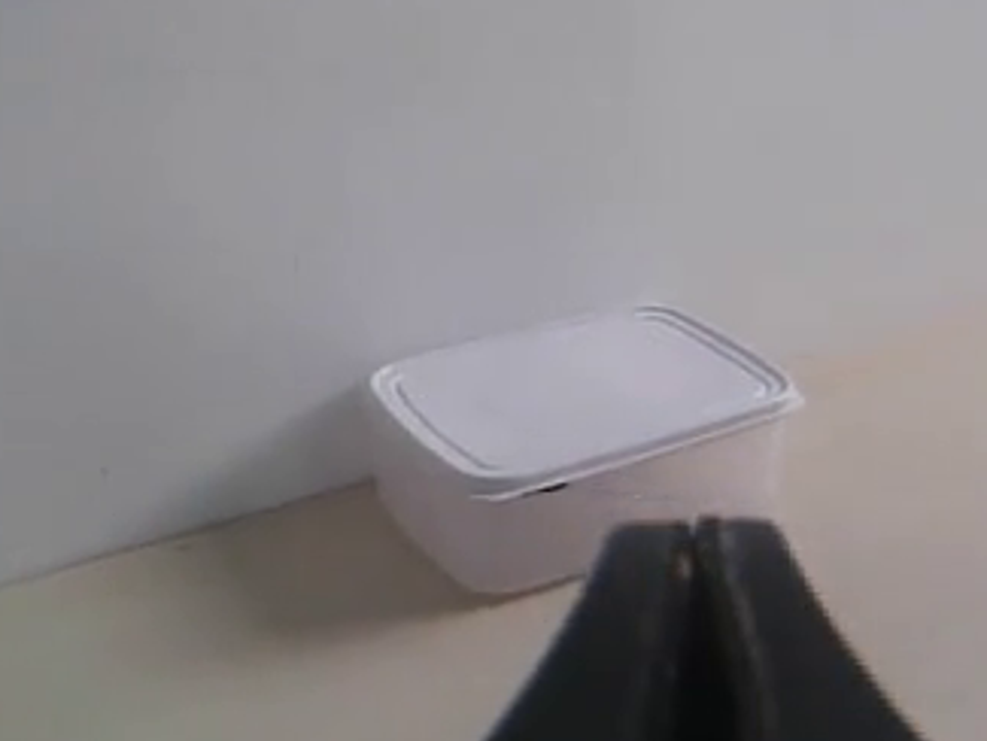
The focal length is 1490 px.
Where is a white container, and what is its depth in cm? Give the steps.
Position in the image: (539, 438)
Edge pixels: (384, 494), (797, 391)
Size in the image = sqrt((797 - 384)**2 + (494 - 391)**2) = 426 px
True size ~ 20.1 cm
Distance = focal length * true size / size in the image = 1490 * 20.1 / 426 = 70.3 cm
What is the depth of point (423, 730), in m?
0.574
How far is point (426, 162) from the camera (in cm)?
70.3
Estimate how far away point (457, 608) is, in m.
0.649
